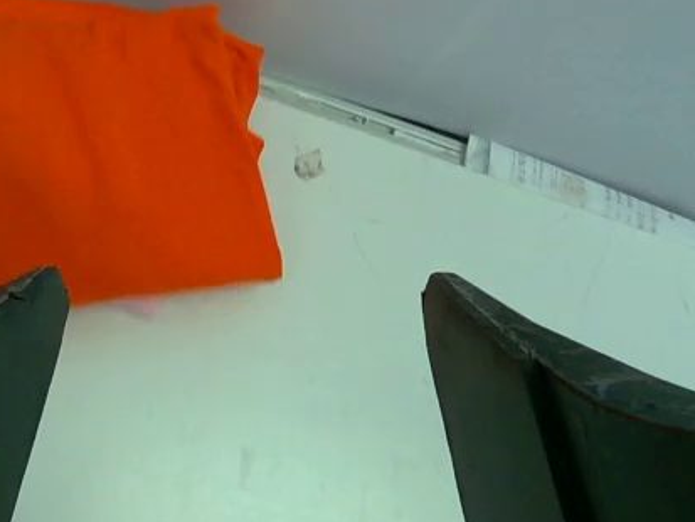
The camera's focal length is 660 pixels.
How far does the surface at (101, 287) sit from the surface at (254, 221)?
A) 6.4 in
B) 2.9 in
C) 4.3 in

C)

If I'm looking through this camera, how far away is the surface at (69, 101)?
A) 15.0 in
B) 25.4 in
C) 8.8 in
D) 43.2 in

A)

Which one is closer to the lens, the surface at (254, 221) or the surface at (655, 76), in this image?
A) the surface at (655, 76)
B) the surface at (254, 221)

B)

